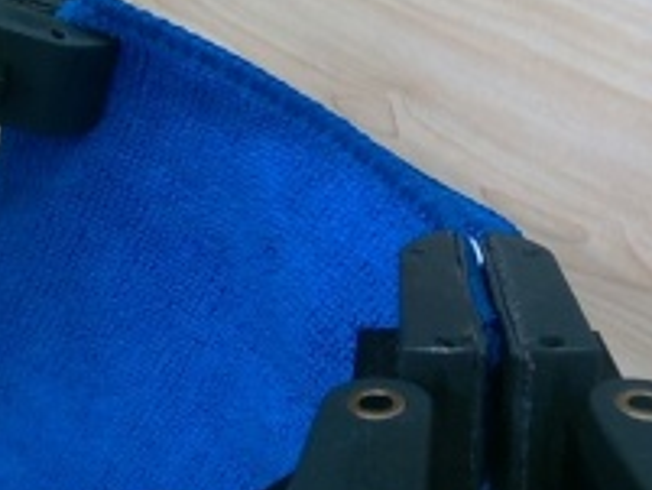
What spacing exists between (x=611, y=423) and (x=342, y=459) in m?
0.025

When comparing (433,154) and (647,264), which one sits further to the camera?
(433,154)

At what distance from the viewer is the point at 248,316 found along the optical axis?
129mm

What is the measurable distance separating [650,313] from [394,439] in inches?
5.68

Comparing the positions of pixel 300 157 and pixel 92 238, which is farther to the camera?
pixel 92 238

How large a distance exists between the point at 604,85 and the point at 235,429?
17.8cm

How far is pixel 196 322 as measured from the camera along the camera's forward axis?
138mm

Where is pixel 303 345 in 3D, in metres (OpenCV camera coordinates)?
(-0.003, 0.017, 0.118)

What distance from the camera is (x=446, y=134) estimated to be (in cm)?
23.5

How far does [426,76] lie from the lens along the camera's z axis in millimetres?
255

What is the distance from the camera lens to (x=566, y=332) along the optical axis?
7.5 centimetres

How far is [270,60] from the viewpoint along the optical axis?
276mm

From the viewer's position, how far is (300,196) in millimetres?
122

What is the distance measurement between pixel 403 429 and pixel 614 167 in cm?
17.6

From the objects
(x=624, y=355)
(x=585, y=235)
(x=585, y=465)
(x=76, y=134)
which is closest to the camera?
(x=585, y=465)

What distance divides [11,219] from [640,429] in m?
0.137

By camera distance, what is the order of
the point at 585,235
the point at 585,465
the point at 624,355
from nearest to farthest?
the point at 585,465 < the point at 624,355 < the point at 585,235

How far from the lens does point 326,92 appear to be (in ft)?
0.850

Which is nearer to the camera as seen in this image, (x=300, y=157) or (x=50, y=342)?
(x=300, y=157)

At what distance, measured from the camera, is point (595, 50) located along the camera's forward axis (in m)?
0.247

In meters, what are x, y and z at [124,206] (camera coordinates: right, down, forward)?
(-0.039, -0.008, 0.147)

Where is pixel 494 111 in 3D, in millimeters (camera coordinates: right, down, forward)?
(58, -46, 238)

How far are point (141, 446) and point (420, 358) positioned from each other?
8.7 cm
